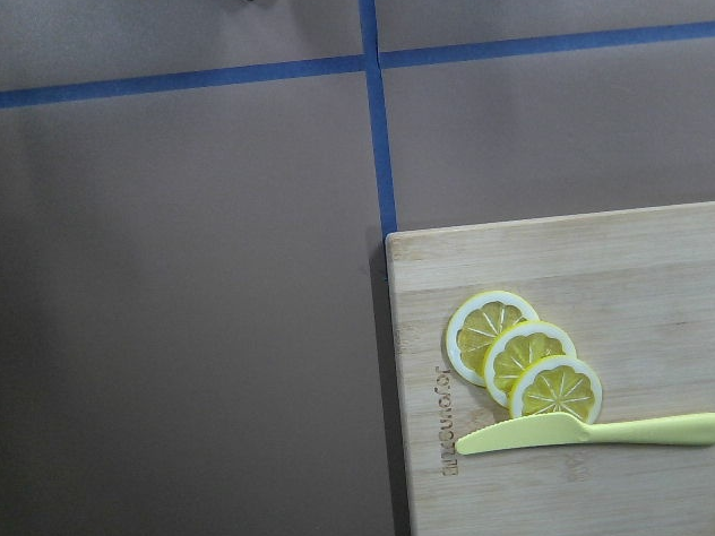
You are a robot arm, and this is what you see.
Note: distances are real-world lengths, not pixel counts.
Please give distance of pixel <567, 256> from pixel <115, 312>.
~0.282 m
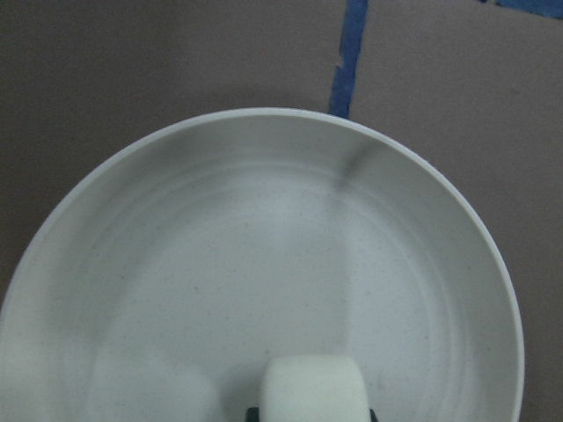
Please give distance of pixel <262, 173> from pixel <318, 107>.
~0.039 m
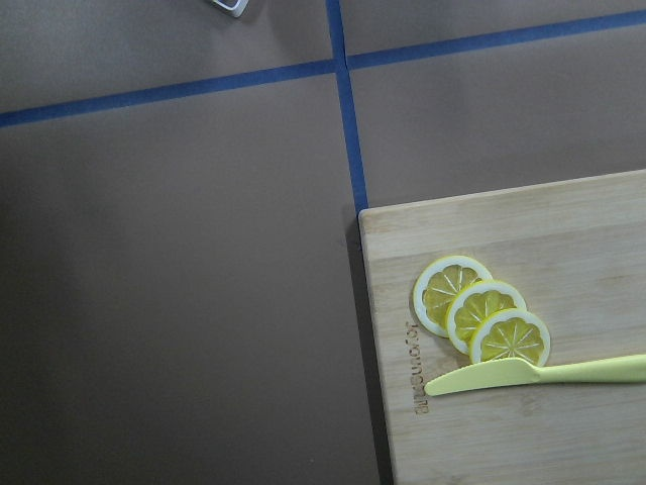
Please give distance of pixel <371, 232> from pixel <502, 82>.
~0.145 m
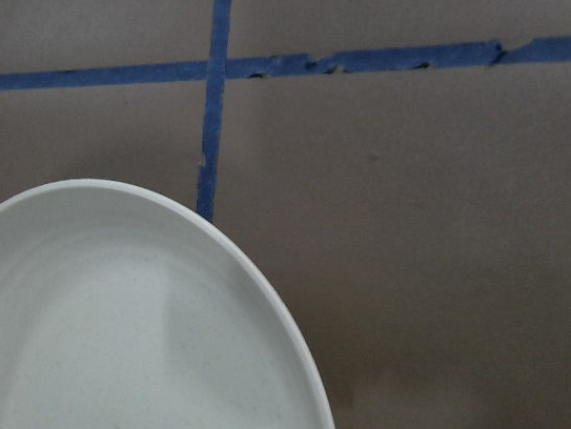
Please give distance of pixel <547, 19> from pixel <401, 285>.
~0.116 m
